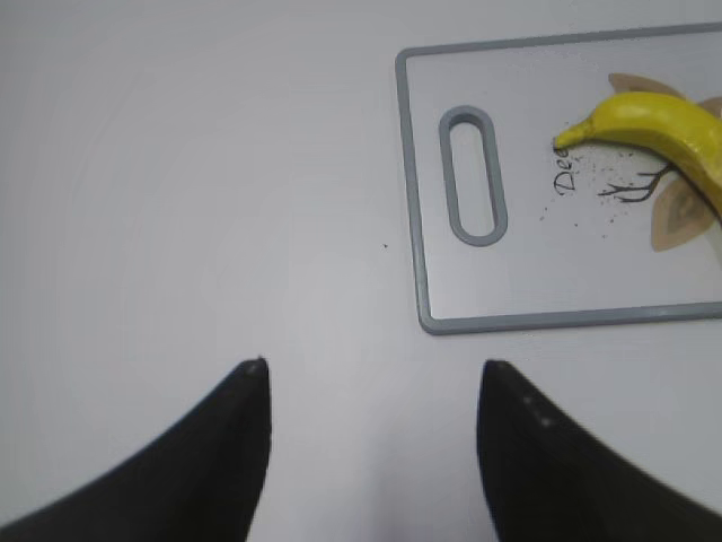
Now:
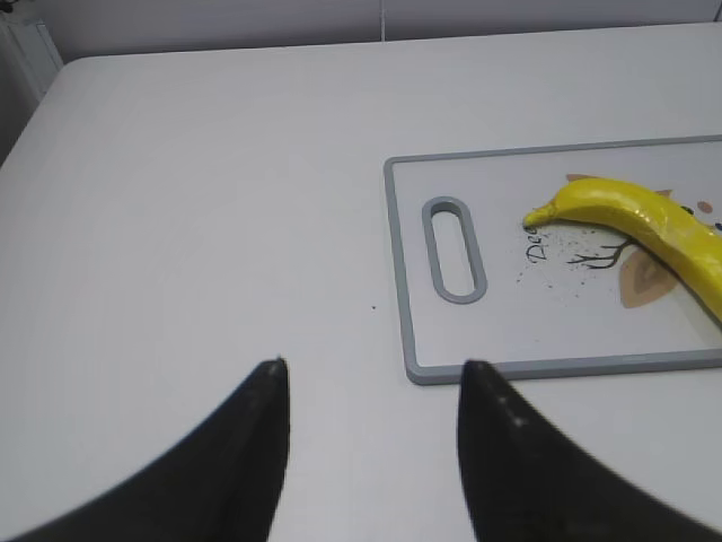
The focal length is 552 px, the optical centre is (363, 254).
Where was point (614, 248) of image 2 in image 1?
[651, 176]
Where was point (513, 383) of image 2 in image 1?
[528, 334]
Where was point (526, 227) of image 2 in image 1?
[556, 148]
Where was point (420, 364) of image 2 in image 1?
[434, 316]
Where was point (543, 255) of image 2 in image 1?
[572, 185]
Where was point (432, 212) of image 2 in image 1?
[451, 125]
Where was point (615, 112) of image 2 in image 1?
out of view
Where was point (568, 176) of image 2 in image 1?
[610, 77]
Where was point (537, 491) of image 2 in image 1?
on the gripper
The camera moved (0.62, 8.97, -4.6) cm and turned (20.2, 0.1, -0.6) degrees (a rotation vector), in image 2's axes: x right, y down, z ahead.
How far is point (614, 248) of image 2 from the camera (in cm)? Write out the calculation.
Match in image 1: (651, 176)
Lens distortion: small
Corrected for the turn = (651, 176) rotated by (-20.2, -0.1, 0.6) degrees = (654, 376)
Parallax in y = 376 - 248 = 128 px
Pixels from centre = 376 - 254 = 122 px
Depth = (focal length * move down - pixels from centre * move ahead) / parallax = (552 * 8.97 - 122 * (-4.6)) / 128 = (4951.44 - (-561.2)) / 128 = 5512.64 / 128 = 43.1 cm
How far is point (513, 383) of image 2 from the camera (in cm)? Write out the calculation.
Match in image 1: (528, 334)
Lens distortion: small
Corrected for the turn = (528, 334) rotated by (-20.2, -0.1, 0.6) degrees = (546, 555)
Parallax in y = 555 - 383 = 172 px
Pixels from centre = 555 - 254 = 301 px
Depth = (focal length * move down - pixels from centre * move ahead) / parallax = (552 * 8.97 - 301 * (-4.6)) / 172 = (4951.44 - (-1384.6)) / 172 = 6336.04 / 172 = 36.8 cm
